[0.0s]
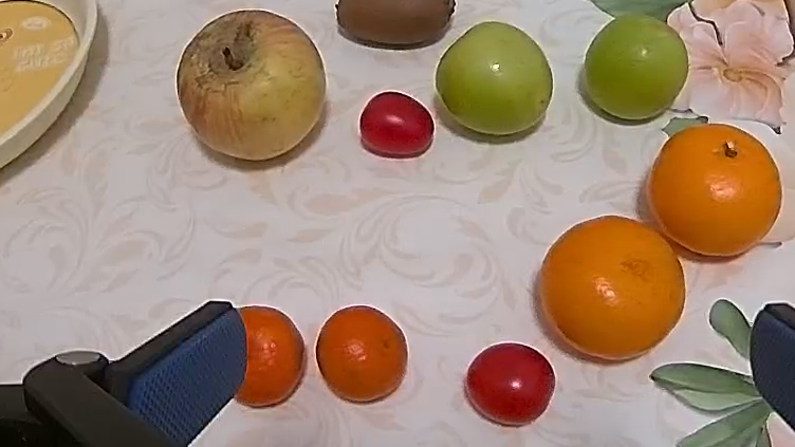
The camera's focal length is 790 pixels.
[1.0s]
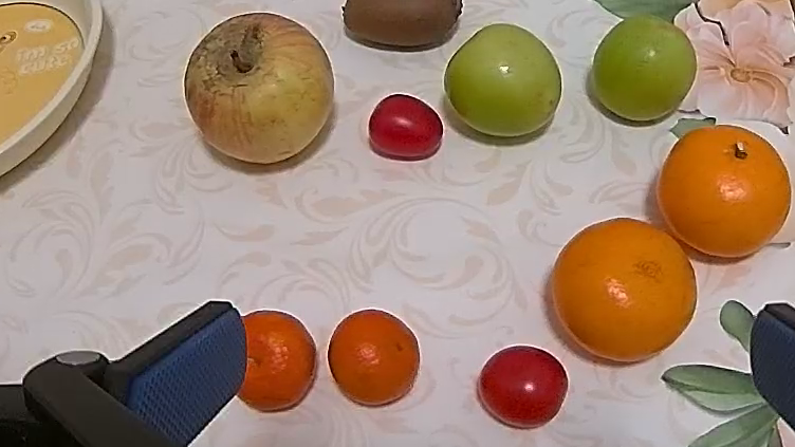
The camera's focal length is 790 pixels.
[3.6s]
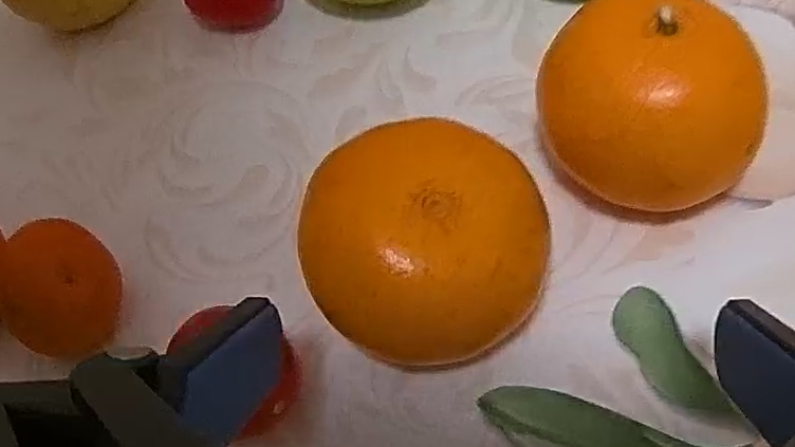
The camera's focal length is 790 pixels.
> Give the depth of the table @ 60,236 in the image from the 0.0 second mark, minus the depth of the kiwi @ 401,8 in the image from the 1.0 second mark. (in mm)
-72 mm
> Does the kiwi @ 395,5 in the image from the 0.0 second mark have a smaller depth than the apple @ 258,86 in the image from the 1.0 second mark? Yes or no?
no
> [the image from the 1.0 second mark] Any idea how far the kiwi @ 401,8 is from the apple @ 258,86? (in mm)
105 mm
